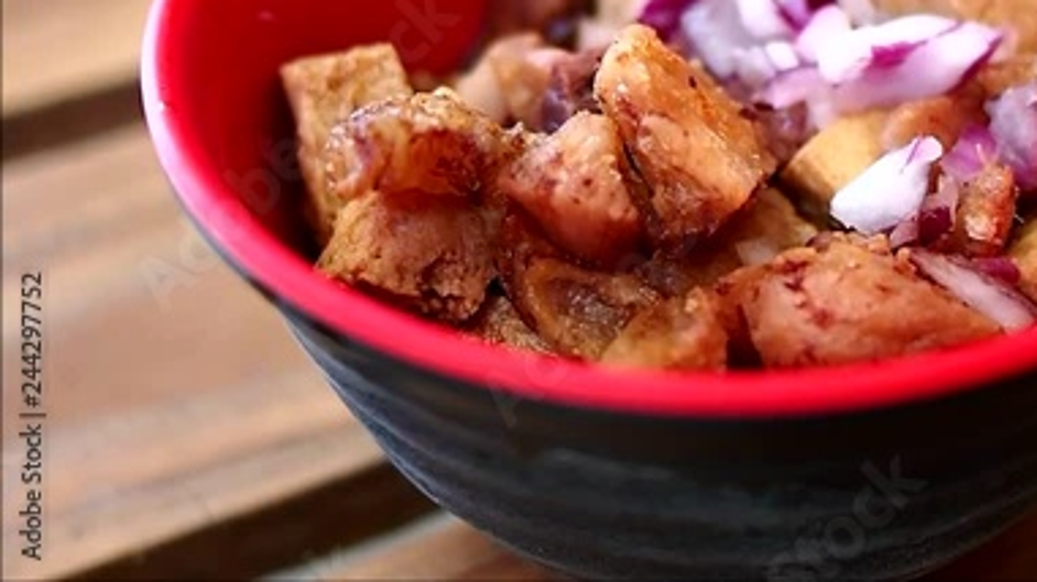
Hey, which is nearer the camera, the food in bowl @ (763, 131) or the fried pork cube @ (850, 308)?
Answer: the fried pork cube
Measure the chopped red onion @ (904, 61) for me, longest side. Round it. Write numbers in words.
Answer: two centimetres
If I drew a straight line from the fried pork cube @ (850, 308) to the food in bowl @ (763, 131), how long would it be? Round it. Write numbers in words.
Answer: four centimetres
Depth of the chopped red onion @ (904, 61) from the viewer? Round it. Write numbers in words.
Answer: twenty-eight centimetres
